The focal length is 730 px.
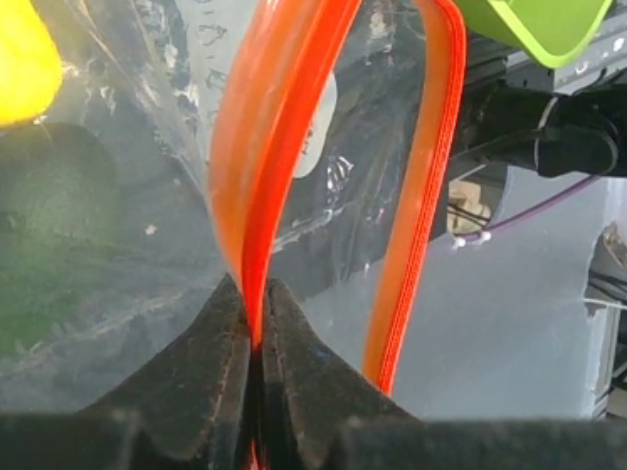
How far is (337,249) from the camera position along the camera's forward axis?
51.0 centimetres

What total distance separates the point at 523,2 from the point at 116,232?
347mm

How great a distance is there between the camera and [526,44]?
1.544ft

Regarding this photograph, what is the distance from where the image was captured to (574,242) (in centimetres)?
79.8

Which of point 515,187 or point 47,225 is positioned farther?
point 515,187

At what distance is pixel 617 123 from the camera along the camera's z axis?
491 mm

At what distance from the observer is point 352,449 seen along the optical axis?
0.034m

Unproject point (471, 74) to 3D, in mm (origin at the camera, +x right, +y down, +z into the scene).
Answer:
(121, -124, 565)

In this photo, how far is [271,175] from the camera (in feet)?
0.373

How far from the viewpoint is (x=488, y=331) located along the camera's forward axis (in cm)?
71.4

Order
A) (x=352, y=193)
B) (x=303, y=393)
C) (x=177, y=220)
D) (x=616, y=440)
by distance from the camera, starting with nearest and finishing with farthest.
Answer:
1. (x=616, y=440)
2. (x=303, y=393)
3. (x=177, y=220)
4. (x=352, y=193)

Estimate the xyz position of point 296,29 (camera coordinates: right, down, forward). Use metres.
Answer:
(-0.003, -0.032, 0.110)

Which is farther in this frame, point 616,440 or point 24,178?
point 24,178

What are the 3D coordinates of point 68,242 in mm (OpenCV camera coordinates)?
(-123, 4, 358)

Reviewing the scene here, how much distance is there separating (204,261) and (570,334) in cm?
57.8

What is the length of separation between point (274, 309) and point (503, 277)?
0.615 m

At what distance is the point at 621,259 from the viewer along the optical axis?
85.2 centimetres

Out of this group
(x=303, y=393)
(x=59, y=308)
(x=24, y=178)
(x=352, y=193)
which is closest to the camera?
(x=303, y=393)

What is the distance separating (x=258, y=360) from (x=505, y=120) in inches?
19.18

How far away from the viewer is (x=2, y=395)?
0.355 metres

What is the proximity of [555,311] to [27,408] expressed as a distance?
0.607 meters

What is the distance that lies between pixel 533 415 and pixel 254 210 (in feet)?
2.668

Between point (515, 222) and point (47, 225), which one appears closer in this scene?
point (47, 225)
